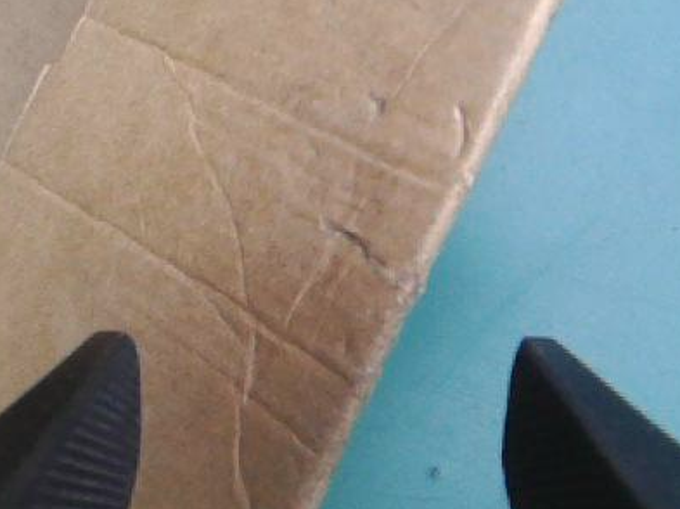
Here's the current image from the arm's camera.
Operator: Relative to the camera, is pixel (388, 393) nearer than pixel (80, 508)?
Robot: No.
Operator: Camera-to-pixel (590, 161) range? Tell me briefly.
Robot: About 0.251 meters.
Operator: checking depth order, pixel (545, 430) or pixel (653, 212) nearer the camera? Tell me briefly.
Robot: Should be pixel (545, 430).
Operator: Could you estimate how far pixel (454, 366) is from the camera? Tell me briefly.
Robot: The depth is 0.258 meters.
